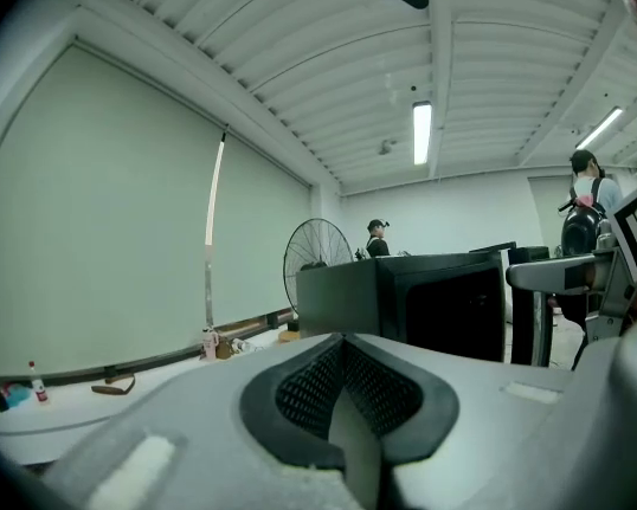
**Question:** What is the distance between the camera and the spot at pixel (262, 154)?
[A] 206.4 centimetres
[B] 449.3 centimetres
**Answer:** A

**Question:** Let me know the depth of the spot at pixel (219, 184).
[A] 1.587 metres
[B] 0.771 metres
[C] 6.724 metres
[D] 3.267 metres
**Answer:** A

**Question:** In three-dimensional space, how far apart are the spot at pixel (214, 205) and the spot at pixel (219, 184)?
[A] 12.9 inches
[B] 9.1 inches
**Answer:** B

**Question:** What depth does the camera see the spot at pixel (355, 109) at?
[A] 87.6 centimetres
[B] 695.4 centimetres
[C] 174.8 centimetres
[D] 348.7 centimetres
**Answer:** C

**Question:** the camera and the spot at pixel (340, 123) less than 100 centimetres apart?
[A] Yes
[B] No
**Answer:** B

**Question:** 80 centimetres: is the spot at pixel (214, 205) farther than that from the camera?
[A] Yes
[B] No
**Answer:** A

